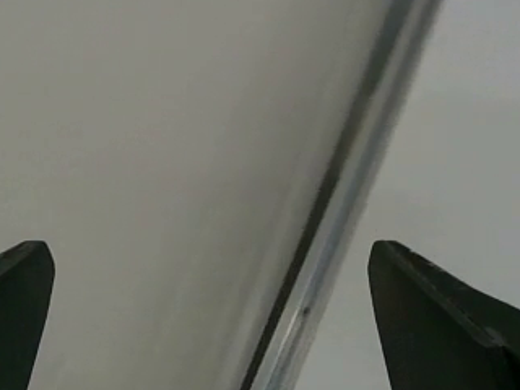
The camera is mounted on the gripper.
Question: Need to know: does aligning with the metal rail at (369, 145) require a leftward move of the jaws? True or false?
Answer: false

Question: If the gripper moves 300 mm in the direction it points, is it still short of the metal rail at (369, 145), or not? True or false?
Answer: false

